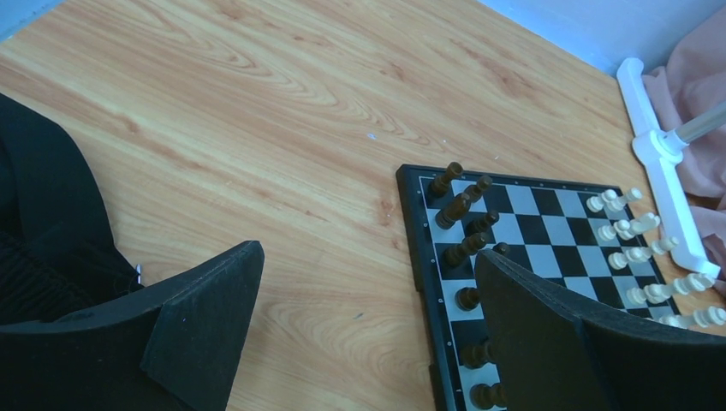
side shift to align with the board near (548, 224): right: 172 mm
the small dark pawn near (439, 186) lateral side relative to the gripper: right
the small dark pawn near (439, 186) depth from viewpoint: 322 mm
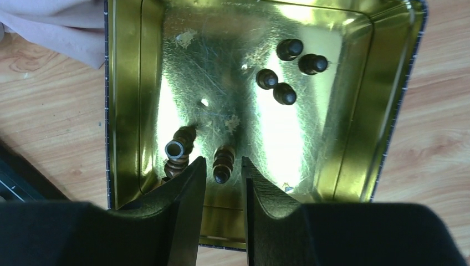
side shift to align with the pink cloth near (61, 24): left: 102 mm
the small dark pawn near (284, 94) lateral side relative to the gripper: right
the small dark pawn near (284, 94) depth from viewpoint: 161 mm
